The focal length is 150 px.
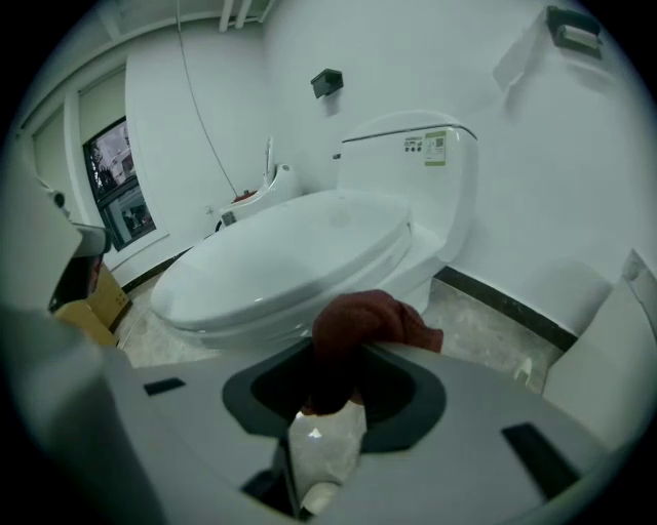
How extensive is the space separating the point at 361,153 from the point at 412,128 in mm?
165

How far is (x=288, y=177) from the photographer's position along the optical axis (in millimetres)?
976

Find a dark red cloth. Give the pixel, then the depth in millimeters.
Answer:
(360, 319), 98 millimeters

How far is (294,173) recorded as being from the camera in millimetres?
1002

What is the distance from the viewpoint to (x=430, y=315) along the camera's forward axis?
563 mm

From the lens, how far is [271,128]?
131.3 cm

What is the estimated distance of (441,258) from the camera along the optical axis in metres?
0.280

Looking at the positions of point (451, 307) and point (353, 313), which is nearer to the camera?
point (353, 313)

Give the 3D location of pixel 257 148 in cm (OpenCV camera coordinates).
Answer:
(-82.9, -123.2, 134.1)

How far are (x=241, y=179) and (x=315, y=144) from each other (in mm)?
954

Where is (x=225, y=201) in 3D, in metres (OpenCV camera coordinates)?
(-1.182, -0.659, 1.412)

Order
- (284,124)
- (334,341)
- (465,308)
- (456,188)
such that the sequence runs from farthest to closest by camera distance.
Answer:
1. (284,124)
2. (465,308)
3. (456,188)
4. (334,341)

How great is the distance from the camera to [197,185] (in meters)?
1.179

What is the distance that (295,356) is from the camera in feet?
0.259

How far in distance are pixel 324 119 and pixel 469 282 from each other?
1.272 meters

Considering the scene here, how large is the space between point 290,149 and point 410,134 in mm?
1446

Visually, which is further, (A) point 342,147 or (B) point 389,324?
(A) point 342,147

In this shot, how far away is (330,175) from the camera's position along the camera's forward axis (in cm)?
104.6
